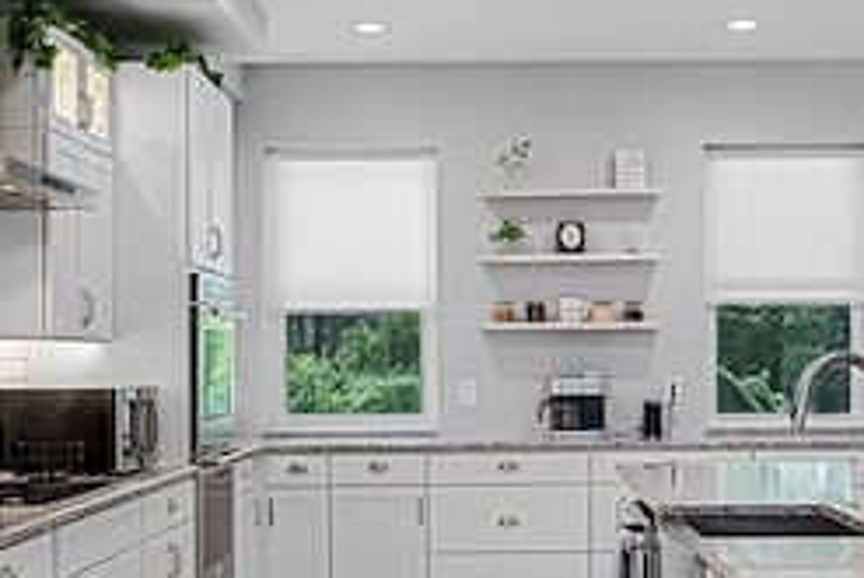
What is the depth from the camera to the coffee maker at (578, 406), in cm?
779.3
